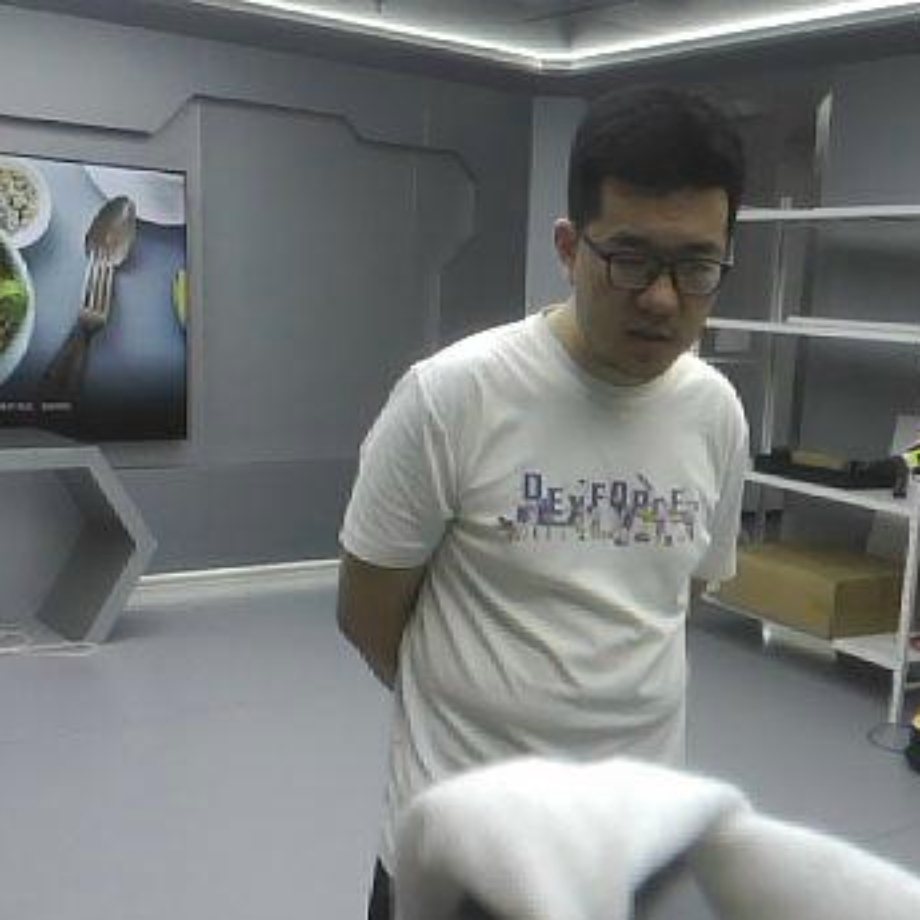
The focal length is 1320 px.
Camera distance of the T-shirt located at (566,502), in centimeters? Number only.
143.5
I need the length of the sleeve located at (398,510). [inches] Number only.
7.8
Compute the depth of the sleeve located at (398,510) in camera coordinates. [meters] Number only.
1.448
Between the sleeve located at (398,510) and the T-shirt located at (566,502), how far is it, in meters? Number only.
0.185
